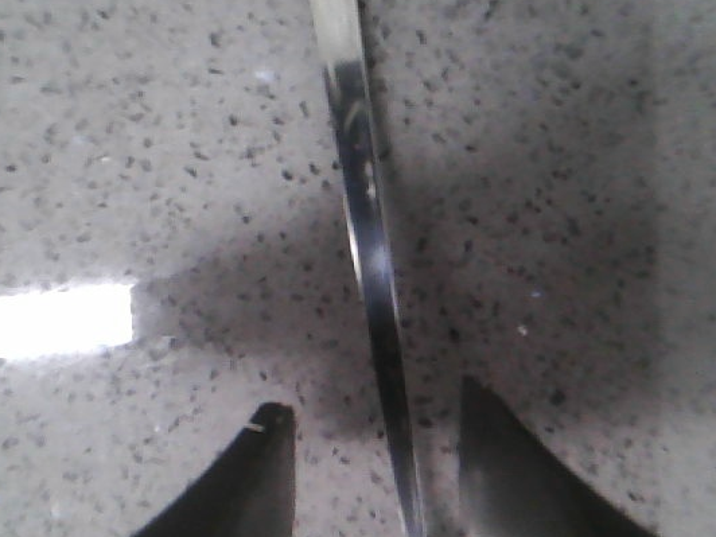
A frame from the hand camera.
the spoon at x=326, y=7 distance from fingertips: 3.2 inches
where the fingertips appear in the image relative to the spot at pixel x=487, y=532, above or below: above
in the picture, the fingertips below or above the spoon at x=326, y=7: below
